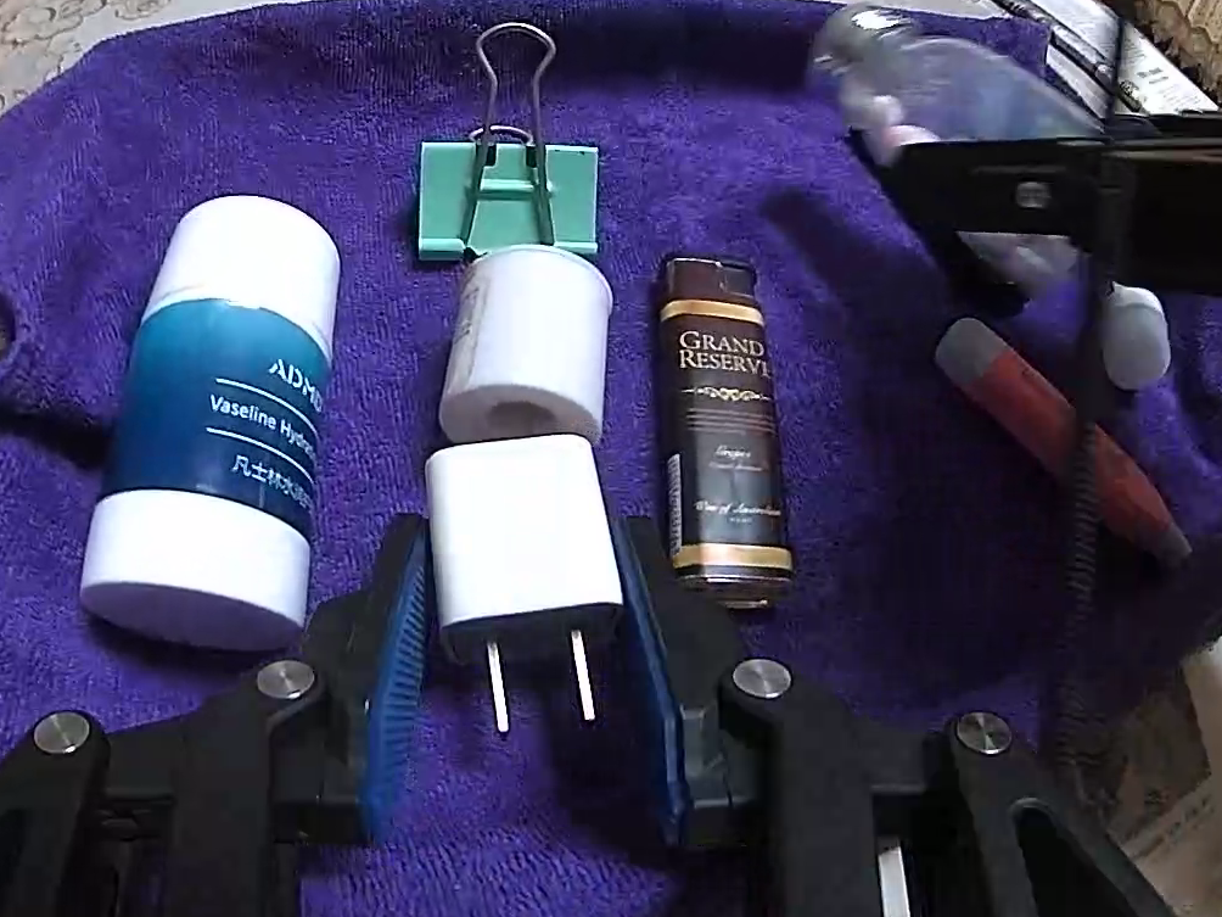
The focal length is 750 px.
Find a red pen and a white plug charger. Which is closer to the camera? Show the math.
Red pen: at (973, 356), depth ~ 15.3 cm
White plug charger: at (520, 532), depth ~ 10.4 cm
Compare the depths: 10.4 < 15.3
Closer to the camera: white plug charger
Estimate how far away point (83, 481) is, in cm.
11.6
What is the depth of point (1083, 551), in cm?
13.3
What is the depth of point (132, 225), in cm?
15.4
